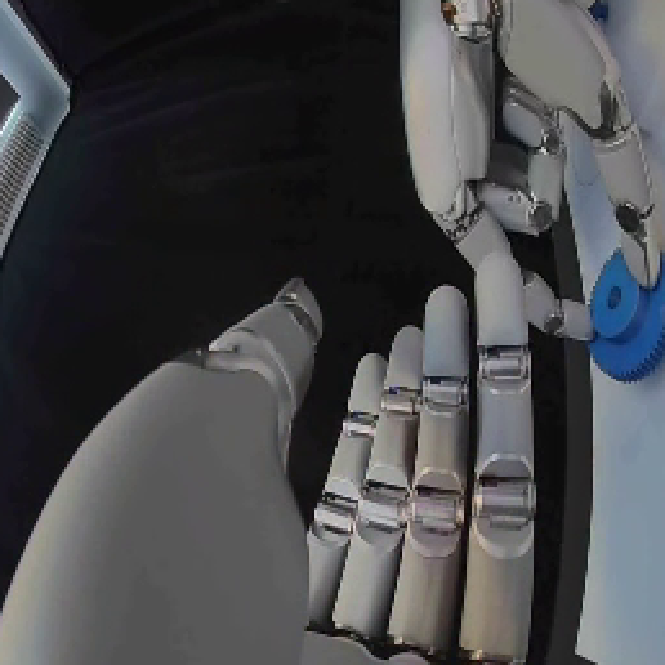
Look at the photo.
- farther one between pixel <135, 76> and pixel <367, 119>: pixel <135, 76>
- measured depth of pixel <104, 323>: 71 centimetres
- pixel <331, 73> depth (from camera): 84 centimetres
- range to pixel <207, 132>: 85 centimetres
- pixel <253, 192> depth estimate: 74 centimetres
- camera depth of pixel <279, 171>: 75 centimetres
